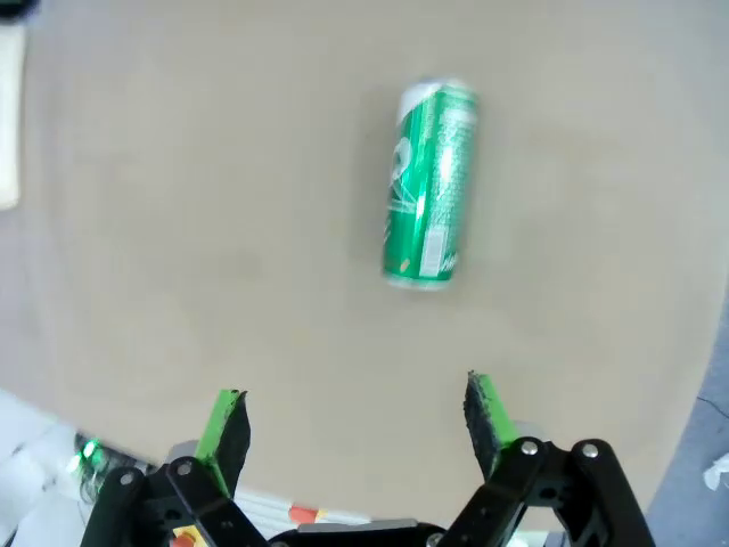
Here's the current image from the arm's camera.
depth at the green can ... 24.3 cm
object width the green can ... 5.0 cm
